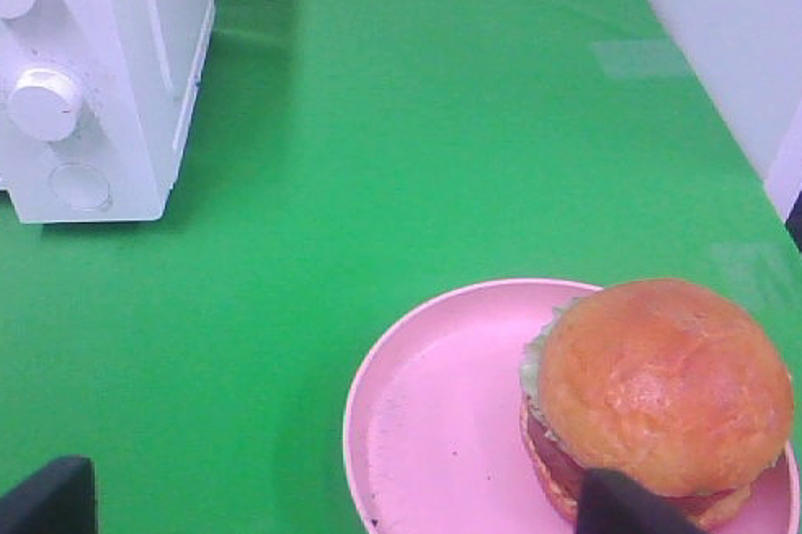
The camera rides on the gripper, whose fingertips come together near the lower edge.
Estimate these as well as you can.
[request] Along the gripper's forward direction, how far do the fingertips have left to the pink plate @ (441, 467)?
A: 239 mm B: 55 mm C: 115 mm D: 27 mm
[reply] A
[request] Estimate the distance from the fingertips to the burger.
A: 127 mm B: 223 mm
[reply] B
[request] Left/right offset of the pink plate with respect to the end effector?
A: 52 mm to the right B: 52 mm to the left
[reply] A
